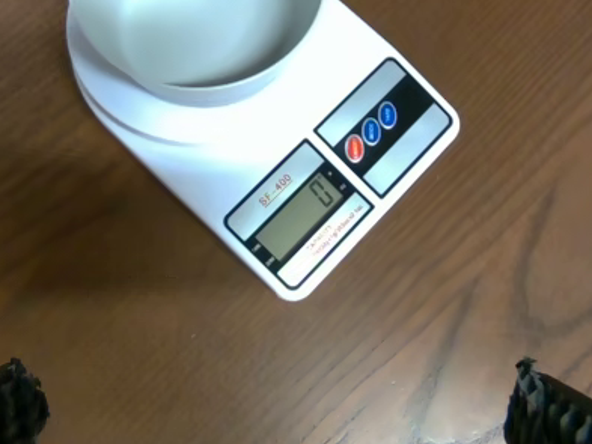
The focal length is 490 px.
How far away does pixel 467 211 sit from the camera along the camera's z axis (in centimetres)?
29.9

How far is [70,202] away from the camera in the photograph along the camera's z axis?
28.0 cm

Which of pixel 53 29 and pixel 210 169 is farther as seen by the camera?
pixel 53 29

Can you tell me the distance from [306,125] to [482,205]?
0.389ft

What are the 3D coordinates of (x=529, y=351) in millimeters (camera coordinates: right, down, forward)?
(135, 75, 285)

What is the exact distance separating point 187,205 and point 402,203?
12.7 cm

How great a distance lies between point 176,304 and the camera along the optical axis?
0.273m

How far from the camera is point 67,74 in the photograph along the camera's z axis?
0.295 meters

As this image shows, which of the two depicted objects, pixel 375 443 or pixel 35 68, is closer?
pixel 375 443

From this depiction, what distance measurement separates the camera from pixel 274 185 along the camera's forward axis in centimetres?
27.0

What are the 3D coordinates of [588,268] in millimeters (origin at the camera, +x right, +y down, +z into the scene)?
(176, 28, 298)

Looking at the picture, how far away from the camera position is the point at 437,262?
0.291 meters

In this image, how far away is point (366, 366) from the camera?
0.904 feet

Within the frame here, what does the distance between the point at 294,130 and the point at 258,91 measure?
0.115ft

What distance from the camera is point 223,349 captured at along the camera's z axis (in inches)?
10.65

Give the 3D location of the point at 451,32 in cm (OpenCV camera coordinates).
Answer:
(10.1, -12.4, 32.3)

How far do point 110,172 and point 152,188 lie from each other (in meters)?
0.027

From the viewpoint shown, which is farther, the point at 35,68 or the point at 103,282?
the point at 35,68

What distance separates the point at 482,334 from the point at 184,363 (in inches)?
6.72

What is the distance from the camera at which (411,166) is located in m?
0.286

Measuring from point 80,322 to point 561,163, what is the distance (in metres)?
0.304
